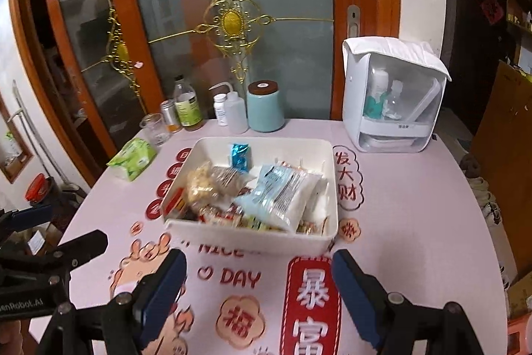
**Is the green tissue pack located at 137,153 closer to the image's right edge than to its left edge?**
no

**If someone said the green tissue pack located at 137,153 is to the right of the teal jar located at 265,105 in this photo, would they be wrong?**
yes

